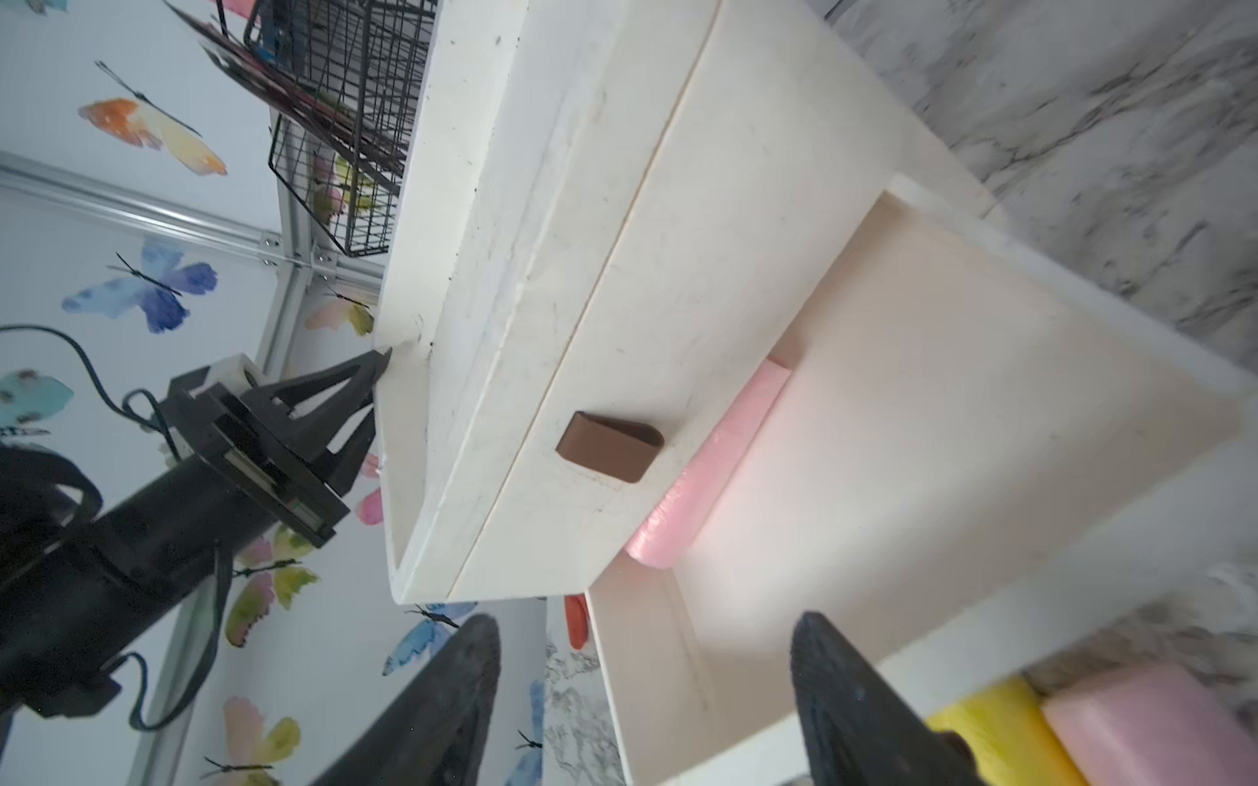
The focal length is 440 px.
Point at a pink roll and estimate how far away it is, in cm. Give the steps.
Location: (666, 533)
Edges: (643, 564), (788, 369)
Apparent span = √((788 - 643)² + (564 - 369)²) = 243 px
Actual span ≈ 13.1 cm
Distance = focal length · actual span / apparent span = 440 · 13.1 / 243 = 23.7 cm
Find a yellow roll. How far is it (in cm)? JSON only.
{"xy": [998, 718], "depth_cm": 18.4}
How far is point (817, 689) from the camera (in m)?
0.083
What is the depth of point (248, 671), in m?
0.504
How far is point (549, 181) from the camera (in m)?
0.114
